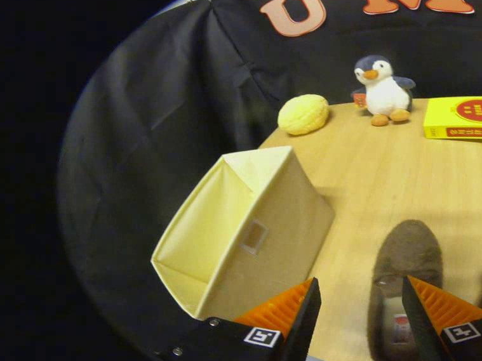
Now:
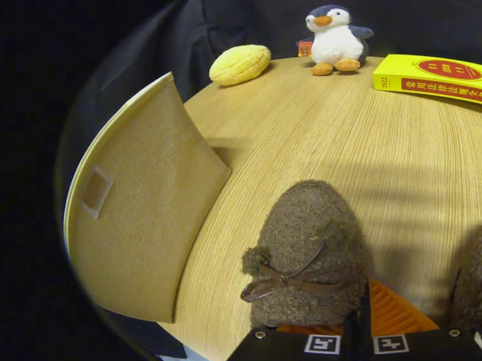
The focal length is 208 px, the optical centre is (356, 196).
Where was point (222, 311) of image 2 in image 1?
[338, 311]
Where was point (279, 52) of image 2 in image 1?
[329, 97]
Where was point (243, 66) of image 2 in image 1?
[310, 118]
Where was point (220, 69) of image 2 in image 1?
[289, 120]
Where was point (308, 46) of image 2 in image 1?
[363, 98]
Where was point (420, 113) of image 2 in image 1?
[463, 157]
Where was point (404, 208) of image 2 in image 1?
[460, 231]
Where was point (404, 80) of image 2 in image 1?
[448, 129]
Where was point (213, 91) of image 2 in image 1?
[284, 138]
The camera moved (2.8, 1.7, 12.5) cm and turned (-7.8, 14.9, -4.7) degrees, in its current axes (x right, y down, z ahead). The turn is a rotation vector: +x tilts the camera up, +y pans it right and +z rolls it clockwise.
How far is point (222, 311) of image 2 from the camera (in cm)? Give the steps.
In image 1: (338, 311)
Lens distortion: too large to triangulate
Estimated depth ≈ 15.4 cm
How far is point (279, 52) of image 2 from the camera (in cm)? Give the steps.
In image 1: (329, 97)
Lens distortion: too large to triangulate
Estimated depth ≈ 59.2 cm
